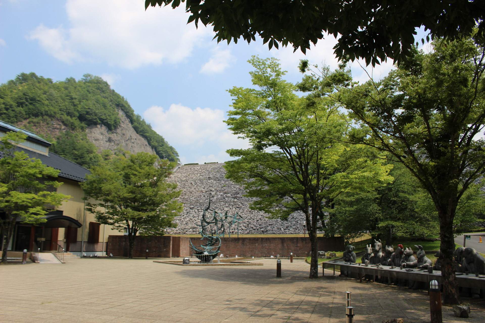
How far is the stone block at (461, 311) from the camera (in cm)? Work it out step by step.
Edges: (453, 311), (470, 311)
True size ≈ 35.0 cm
Size in pixels = 470 − 453 = 17 px
Focal length ≈ 360 px
Depth = focal length × true size ÷ size in pixels = 360 × 35.0 ÷ 17 = 741.2 cm
